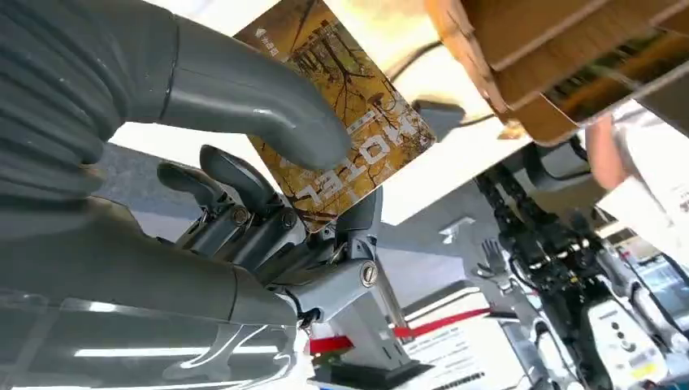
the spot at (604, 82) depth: 17.0 centimeters
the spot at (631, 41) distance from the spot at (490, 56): 6.9 centimeters
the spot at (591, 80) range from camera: 17.6 centimeters
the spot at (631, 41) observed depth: 17.3 centimeters
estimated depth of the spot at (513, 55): 17.4 centimeters
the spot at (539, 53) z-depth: 19.4 centimeters
